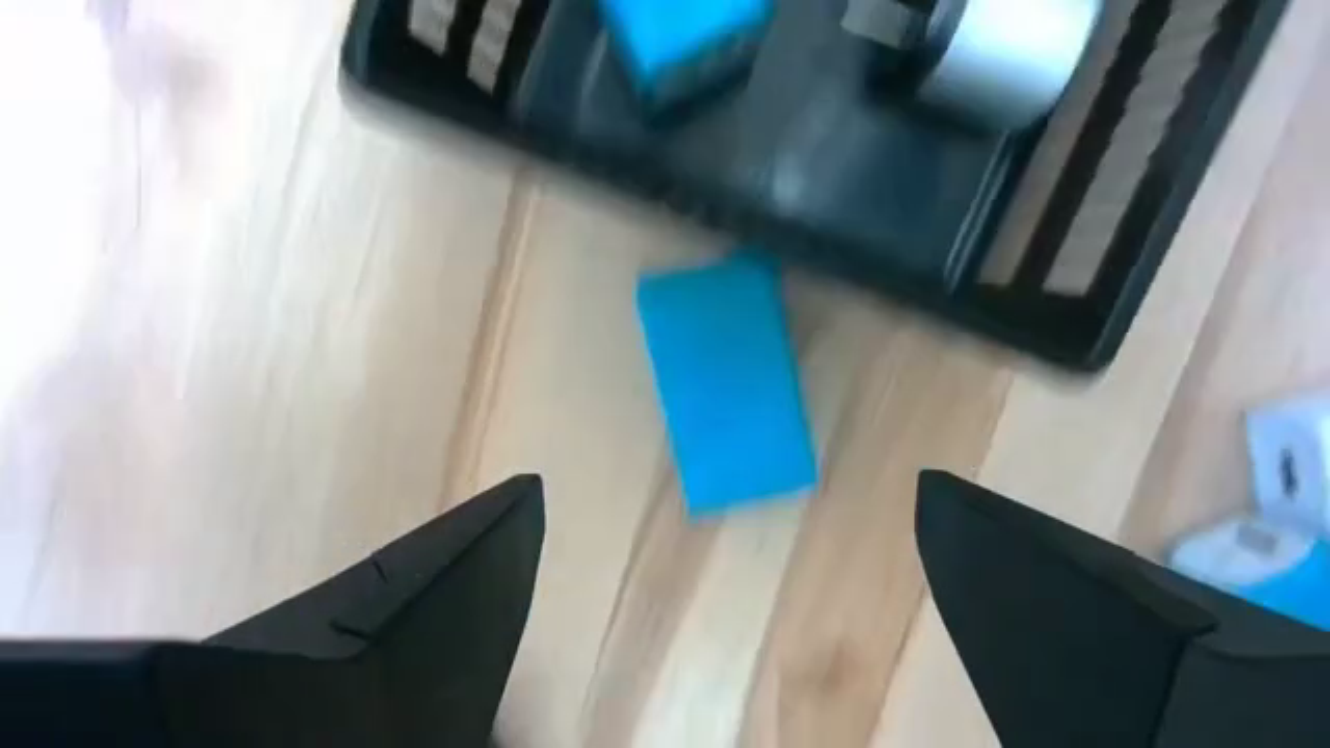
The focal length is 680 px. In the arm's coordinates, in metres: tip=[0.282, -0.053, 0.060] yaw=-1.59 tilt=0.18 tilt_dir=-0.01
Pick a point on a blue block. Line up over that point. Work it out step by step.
Blue block: at (724, 408)
Where the gripper would land: (713, 416)
Offset right in the picture ≈ 0.003 m
Offset up in the picture ≈ 0.003 m
Picture right, in the arm's axes = (cos(yaw), sin(yaw)) = (cos(-1.59), sin(-1.59)) = (-0.019, -1.000)
Picture up, in the arm's axes = (-sin(yaw), cos(yaw)) = (1.000, -0.019)
Move = offset right × picture right + offset up × picture up = 0.003 × (-0.019, -1.000) + 0.003 × (1.000, -0.019) = (0.003, -0.003) m
Goal = tip + move = (0.282, -0.053) + (0.003, -0.003) = (0.285, -0.056) m
Distance to move = √(0.003² + (-0.003)²) = 0.004 m
Lined up before the move (within 0.02 m)? 0.004 < 0.02, so yes
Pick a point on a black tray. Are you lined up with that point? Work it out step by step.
Black tray: at (1040, 312)
Where the gripper would land: (713, 416)
Offset right in the picture ≈ 0.066 m
Offset up in the picture ≈ 0.027 m
Picture right, in the arm's axes = (cos(yaw), sin(yaw)) = (cos(-1.59), sin(-1.59)) = (-0.019, -1.000)
Picture up, in the arm's axes = (-sin(yaw), cos(yaw)) = (1.000, -0.019)
Move = offset right × picture right + offset up × picture up = 0.066 × (-0.019, -1.000) + 0.027 × (1.000, -0.019) = (0.026, -0.067) m
Goal = tip + move = (0.282, -0.053) + (0.026, -0.067) = (0.308, -0.120) m
Distance to move = √(0.026² + (-0.067)²) = 0.072 m
Lined up (within 0.02 m)? 0.072 ≥ 0.02, so no
